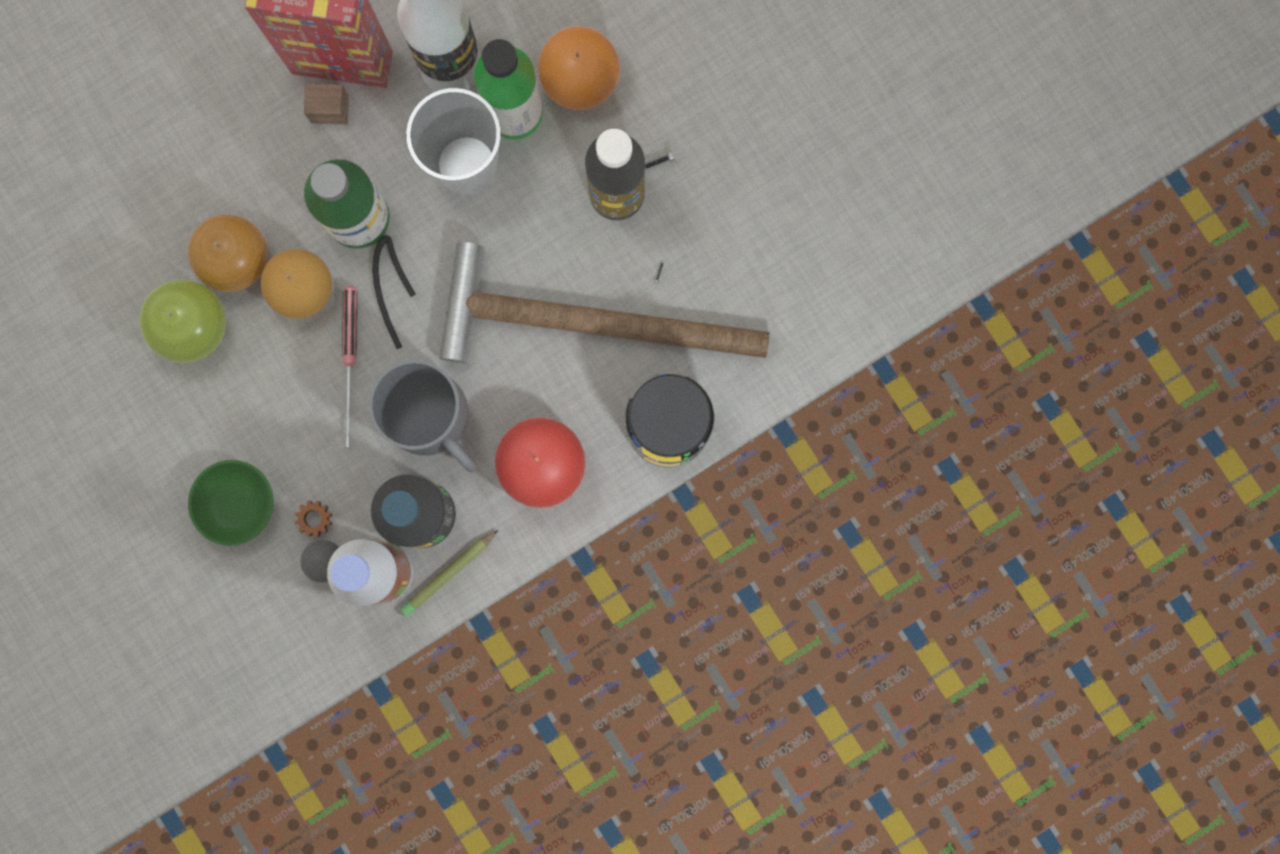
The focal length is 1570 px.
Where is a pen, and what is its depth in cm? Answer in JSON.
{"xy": [447, 574], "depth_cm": 144.6}
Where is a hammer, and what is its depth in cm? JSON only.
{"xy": [573, 318], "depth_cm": 145.3}
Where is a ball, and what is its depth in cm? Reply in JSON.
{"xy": [317, 559], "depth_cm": 141.9}
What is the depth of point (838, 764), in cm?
204.8
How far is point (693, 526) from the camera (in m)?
2.075
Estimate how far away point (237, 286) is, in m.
1.440
